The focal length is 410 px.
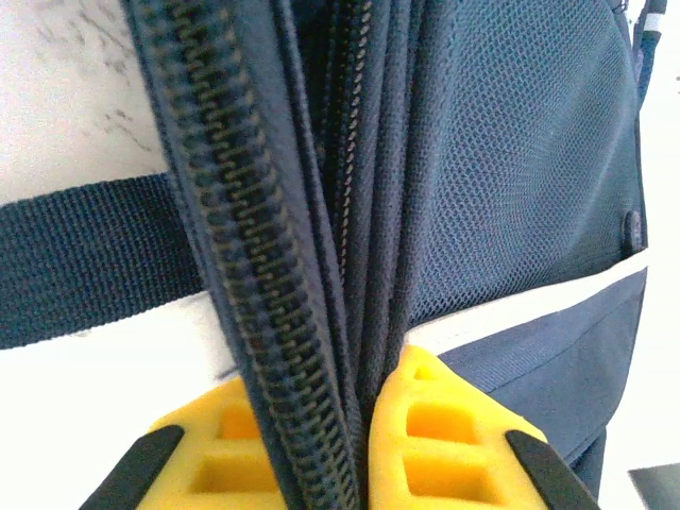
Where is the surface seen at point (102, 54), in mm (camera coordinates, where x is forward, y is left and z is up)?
(97, 55, 47)

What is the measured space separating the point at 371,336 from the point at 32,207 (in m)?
0.074

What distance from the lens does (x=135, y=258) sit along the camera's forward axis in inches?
3.77

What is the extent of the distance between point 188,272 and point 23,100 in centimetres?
5.1

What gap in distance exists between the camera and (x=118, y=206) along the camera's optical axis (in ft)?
0.306

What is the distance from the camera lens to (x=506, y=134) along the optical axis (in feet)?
0.426

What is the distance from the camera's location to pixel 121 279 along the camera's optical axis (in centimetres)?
9.5

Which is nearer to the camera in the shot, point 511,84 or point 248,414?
point 248,414

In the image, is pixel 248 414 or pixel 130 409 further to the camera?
pixel 130 409

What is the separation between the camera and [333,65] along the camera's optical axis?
0.071 meters

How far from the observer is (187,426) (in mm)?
63

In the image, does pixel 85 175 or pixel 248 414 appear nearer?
pixel 248 414

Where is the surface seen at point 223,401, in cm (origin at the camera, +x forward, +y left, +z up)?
(7.1, 2.0, -2.5)

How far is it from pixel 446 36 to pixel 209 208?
59mm

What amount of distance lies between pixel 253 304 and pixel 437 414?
4.0 cm

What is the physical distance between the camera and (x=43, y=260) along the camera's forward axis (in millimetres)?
87

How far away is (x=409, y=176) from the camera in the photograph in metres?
0.079

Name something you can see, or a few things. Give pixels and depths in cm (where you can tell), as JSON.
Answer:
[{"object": "zip", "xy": [256, 266], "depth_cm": 5.1}, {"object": "navy mesh panel", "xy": [522, 159]}, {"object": "dark strap", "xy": [85, 266], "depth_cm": 9.1}]
